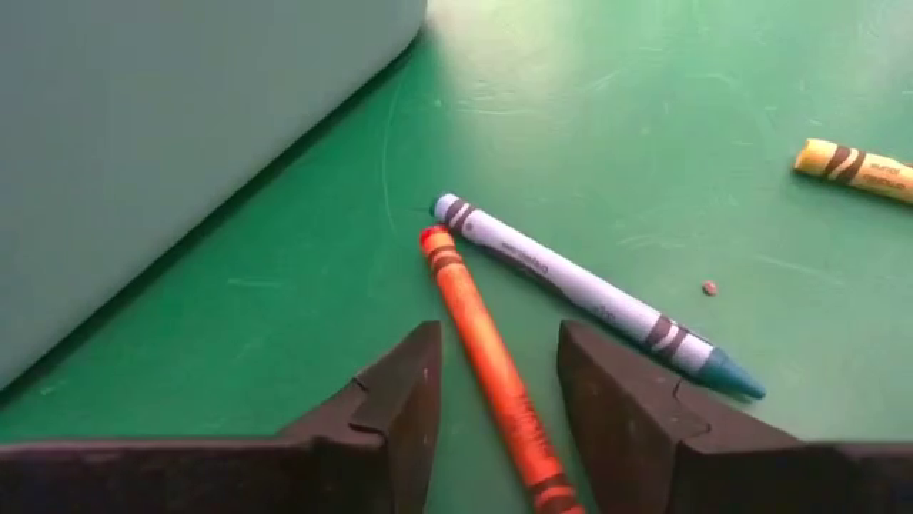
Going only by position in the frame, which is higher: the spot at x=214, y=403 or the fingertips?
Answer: the fingertips
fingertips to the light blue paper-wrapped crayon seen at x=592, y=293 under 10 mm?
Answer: no
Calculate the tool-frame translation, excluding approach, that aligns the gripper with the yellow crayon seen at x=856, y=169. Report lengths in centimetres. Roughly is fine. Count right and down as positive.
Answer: 8, -4
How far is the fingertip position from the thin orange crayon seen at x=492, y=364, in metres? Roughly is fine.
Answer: 0.01
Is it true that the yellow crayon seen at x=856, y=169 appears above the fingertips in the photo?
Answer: yes
